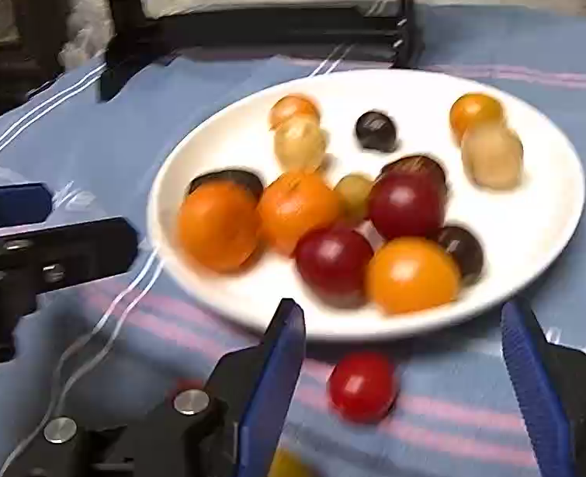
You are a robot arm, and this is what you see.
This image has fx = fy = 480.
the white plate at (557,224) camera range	8.3 in.
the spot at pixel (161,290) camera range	10.5 in.
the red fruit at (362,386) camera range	7.1 in.
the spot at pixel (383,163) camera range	12.3 in.
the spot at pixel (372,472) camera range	6.7 in.
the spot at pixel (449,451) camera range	6.7 in.
